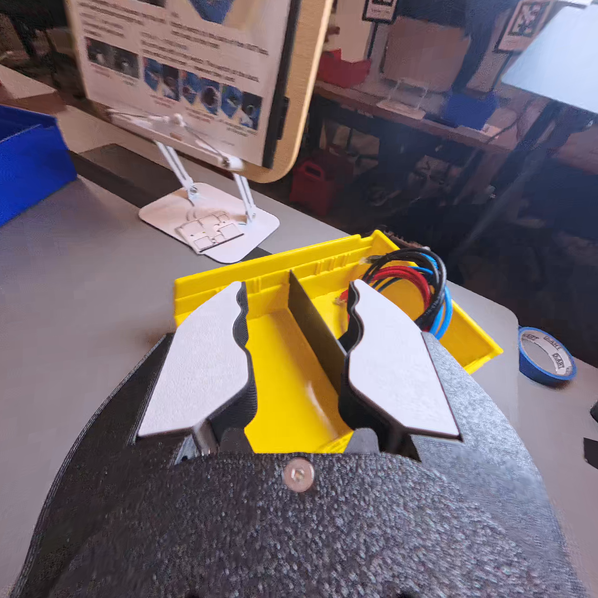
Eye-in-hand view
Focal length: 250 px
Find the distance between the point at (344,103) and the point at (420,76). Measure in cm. 36.3 centimetres
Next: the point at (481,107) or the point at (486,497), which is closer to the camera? the point at (486,497)
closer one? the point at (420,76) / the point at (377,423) the point at (377,423)
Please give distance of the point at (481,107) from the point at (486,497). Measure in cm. 161.7 centimetres
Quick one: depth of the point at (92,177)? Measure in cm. 51.7 centimetres
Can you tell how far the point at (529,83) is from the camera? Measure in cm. 28.4 centimetres
